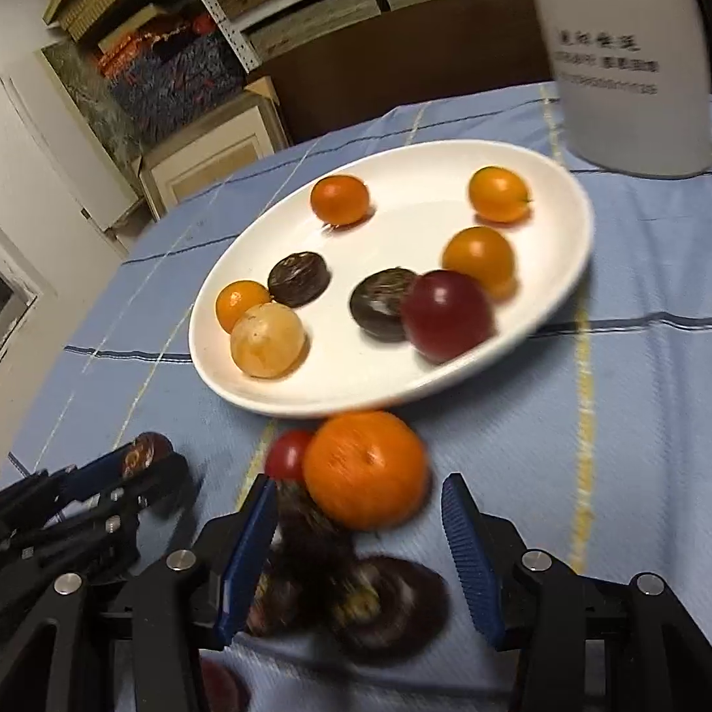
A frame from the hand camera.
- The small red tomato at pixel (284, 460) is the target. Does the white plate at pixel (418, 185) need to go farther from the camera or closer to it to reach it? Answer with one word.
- Closer.
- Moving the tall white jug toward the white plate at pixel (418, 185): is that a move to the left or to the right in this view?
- Left.
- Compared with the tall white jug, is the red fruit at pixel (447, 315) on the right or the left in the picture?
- Left.
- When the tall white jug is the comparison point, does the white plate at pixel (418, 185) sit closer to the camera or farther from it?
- Farther.
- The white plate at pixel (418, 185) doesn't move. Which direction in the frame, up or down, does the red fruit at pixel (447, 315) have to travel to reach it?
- Up.
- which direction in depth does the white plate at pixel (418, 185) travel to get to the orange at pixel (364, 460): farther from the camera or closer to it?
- Closer.
